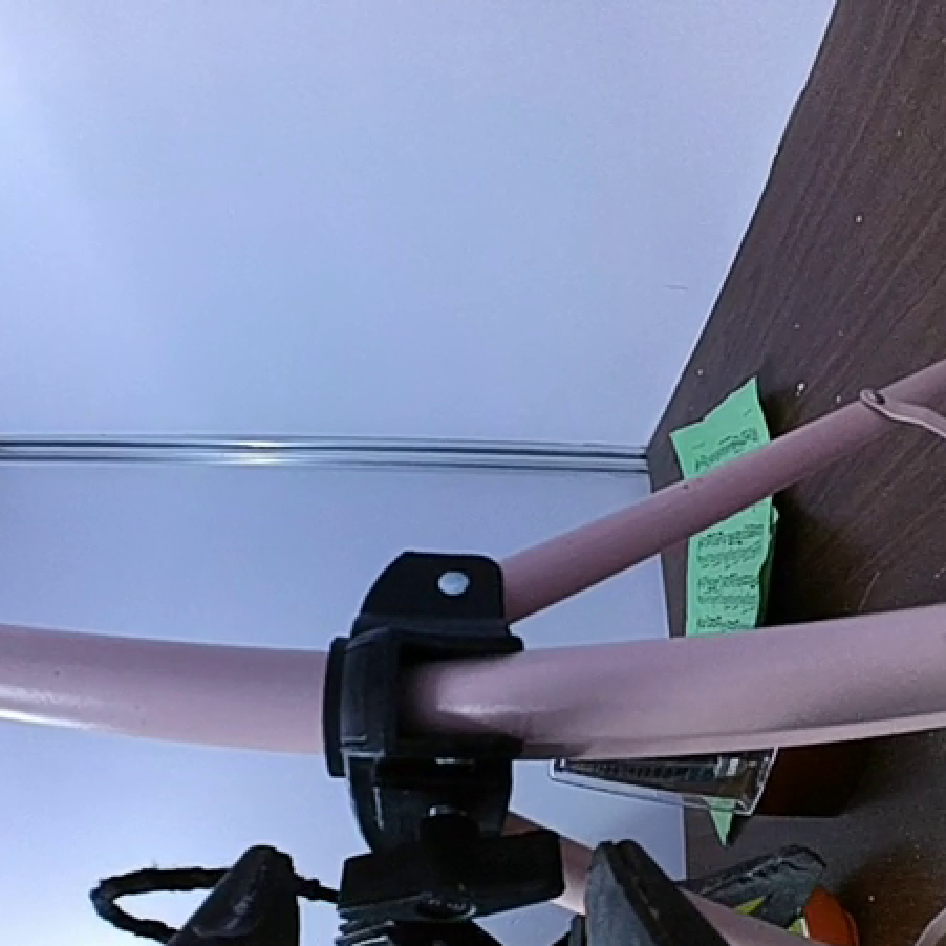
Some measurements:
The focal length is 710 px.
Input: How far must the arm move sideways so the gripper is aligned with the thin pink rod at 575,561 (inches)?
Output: 1.1 inches to the right
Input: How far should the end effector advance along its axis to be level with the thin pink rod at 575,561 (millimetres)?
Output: 60 millimetres
